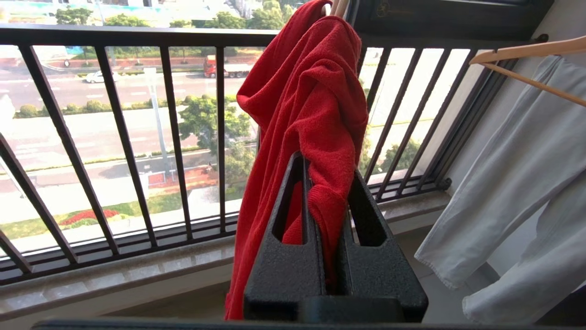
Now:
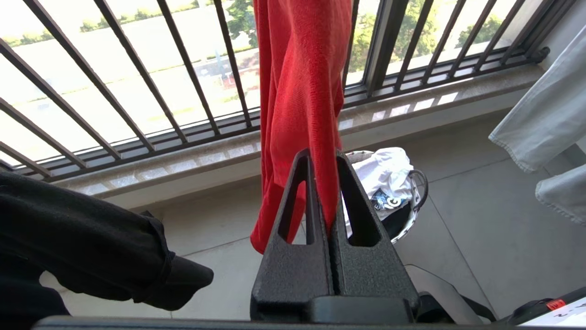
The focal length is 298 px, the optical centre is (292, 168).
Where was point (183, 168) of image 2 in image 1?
[108, 284]
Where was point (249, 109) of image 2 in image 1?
[192, 220]
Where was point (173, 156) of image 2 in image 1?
[98, 270]
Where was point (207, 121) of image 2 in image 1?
[144, 231]
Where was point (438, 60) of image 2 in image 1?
[367, 184]
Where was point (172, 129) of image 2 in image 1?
[103, 238]
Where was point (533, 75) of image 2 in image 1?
[443, 200]
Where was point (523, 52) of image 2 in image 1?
[433, 180]
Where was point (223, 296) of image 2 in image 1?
out of view
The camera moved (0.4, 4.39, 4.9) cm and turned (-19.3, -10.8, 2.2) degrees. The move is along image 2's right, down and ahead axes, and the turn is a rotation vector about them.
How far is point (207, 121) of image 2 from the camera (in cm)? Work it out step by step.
Same point in image 1: (144, 231)
Lens distortion: small
Corrected for the turn = (144, 231) rotated by (19.3, 10.8, -2.2) degrees = (211, 133)
Parallax in y = 133 - 121 = 12 px
Pixels from centre = 133 - 168 = -35 px
Depth = (focal length · move down - pixels from centre · move ahead) / parallax = (298 · 4.39 - (-35) · 4.9) / 12 = (1308.22 - (-171.5)) / 12 = 1479.72 / 12 = 123.3 cm
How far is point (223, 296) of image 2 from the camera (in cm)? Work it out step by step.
Same point in image 1: out of view, so can't triangulate
Depth by eye ≈ 122.0 cm
